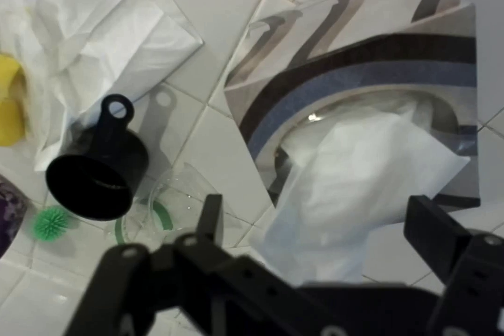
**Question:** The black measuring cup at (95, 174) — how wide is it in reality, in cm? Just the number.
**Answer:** 6.8

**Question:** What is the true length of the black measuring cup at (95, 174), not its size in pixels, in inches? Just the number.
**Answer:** 3.7

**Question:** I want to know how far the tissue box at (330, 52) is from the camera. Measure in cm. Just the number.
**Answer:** 15.3

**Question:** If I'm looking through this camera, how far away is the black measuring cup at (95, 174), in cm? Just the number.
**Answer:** 35.6

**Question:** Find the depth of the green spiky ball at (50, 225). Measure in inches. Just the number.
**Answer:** 15.3

